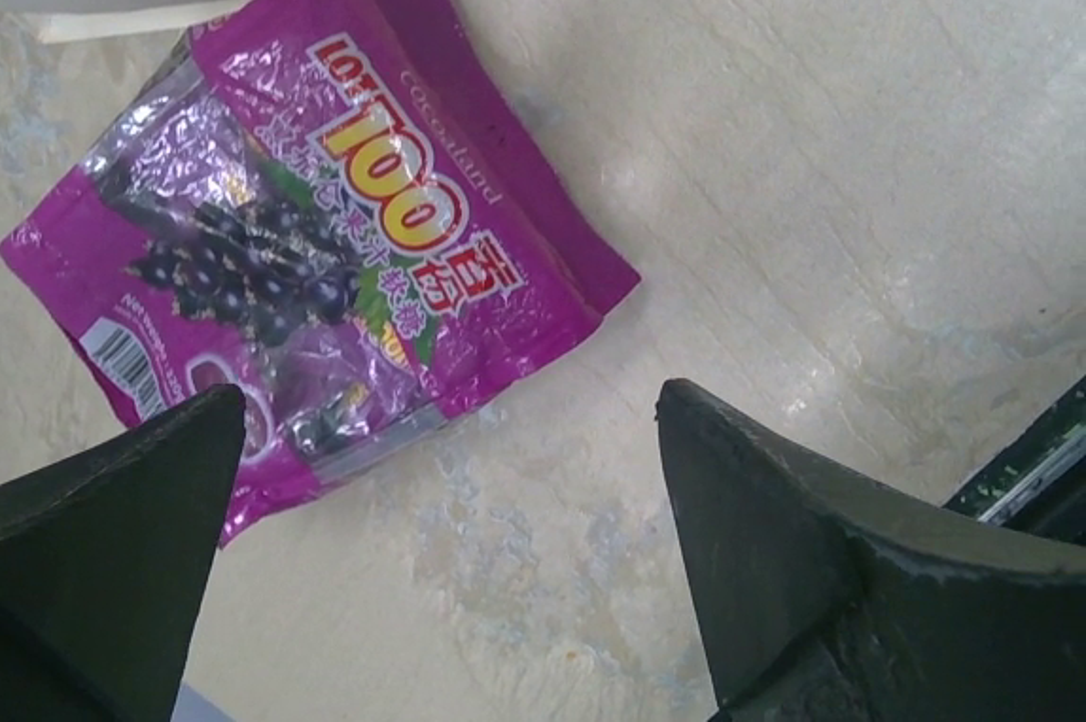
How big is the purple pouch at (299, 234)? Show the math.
Real span ≈ 12.8 cm
Endpoints: (177, 51), (428, 429)
Span in pixels = √((428 - 177)² + (429 - 51)²) = 454 px
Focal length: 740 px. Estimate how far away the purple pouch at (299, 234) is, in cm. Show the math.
Depth = focal length · real span / span in pixels = 740 · 12.8 / 454 = 20.9 cm
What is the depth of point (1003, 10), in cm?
19.2
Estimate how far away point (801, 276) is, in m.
0.227
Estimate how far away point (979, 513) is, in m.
0.232
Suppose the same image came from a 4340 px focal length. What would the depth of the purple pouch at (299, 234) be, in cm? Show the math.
Depth = focal length · real span / span in pixels = 4340 · 12.8 / 454 = 122.4 cm
